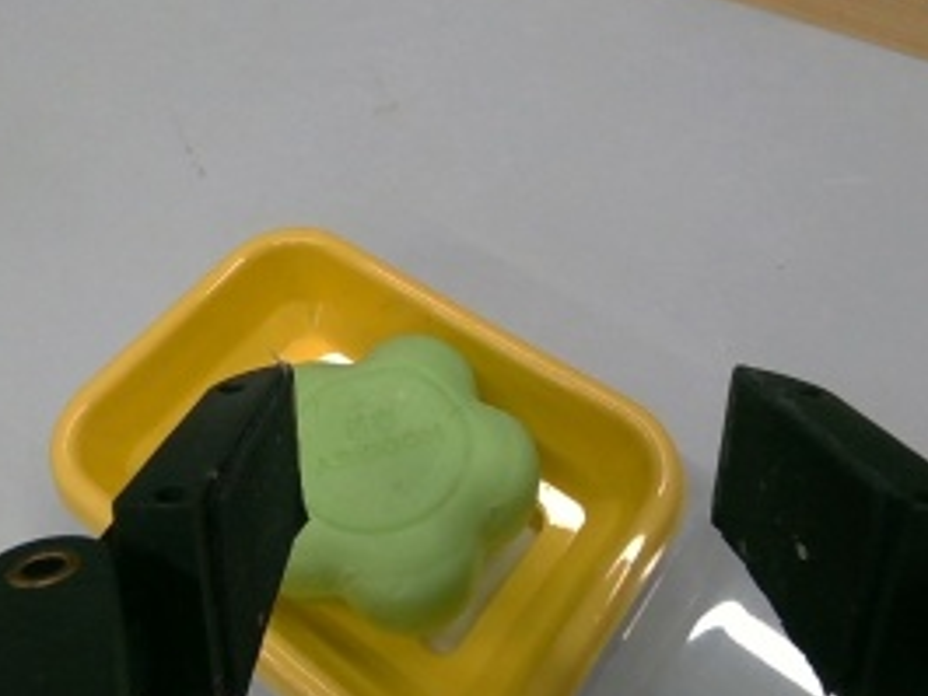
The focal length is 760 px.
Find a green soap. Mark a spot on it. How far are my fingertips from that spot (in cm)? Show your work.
Where the fingertips would meet: at (503, 439), depth: about 11.2 cm
Green soap: at (414, 456), depth: about 15.5 cm
Ahead = object depth - fingertip depth = 15.5 - 11.2 = 4.3 cm
Right of the fingertips: about -1.5 cm
Down from the fingertips: about 0.6 cm
Straight-line distance = sqrt(ahead^2 + right^2 + down^2) = sqrt(4.3^2 + (-1.5)^2 + 0.6^2) = 4.6 cm
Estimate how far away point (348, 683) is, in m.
0.150
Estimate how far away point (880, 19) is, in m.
0.301
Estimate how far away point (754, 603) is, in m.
0.180
